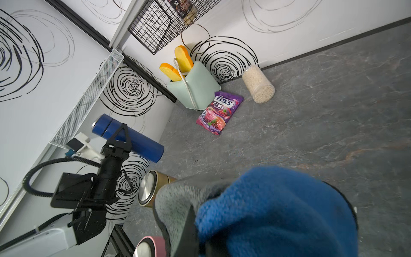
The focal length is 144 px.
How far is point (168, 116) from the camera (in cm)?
95.8
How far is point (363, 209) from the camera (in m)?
0.236
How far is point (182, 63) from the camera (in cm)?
58.9
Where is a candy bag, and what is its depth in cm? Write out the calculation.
Location: (219, 113)
Endpoints: (206, 129), (231, 93)
Size in the image = sqrt((231 - 206)^2 + (129 - 93)^2) = 44 px
Physical size ≈ 16.1 cm
Distance = focal length * physical size / size in the image = 144 * 16.1 / 44 = 52.7 cm
